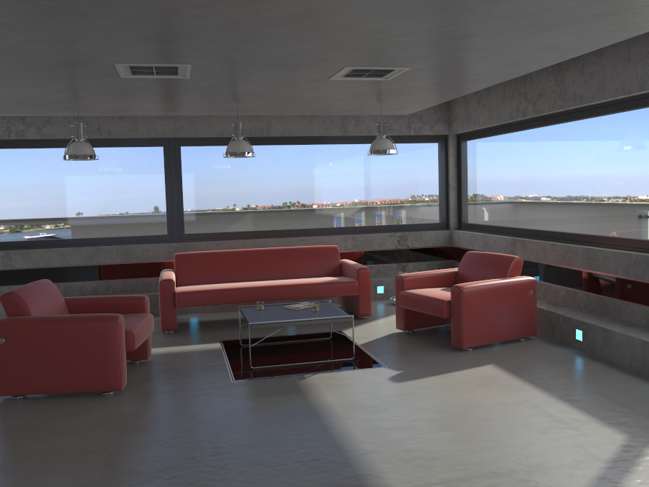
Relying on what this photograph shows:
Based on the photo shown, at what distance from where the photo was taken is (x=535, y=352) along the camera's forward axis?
6261 millimetres

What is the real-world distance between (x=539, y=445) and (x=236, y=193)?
20.6ft

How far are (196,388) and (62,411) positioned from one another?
1058mm

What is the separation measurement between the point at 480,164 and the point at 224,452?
6.54 meters

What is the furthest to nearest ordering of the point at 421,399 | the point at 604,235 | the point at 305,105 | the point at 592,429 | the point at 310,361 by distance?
the point at 305,105 → the point at 604,235 → the point at 310,361 → the point at 421,399 → the point at 592,429

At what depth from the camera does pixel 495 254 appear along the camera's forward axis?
7.09 metres

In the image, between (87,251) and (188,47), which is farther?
(87,251)

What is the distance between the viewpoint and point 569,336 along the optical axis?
6462 millimetres

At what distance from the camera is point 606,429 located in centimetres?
425

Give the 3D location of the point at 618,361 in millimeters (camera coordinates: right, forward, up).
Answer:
(2649, 5753, -1059)

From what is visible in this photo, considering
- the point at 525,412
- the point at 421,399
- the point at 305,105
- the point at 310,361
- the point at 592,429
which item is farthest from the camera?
the point at 305,105

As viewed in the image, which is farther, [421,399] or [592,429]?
[421,399]

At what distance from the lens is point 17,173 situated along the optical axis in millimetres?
8641

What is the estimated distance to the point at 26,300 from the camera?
17.7ft

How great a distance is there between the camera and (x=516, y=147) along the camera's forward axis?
27.4 ft

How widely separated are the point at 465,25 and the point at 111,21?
2.12 meters

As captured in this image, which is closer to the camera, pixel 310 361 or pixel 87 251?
pixel 310 361

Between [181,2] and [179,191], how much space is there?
5990 millimetres

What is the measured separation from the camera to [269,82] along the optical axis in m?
5.75

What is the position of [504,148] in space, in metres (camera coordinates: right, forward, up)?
(2.45, 8.65, 1.29)

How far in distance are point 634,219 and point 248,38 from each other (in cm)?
430

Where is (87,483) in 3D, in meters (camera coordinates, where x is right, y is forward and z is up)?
(-1.36, 3.67, -1.39)

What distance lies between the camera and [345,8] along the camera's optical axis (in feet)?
11.5
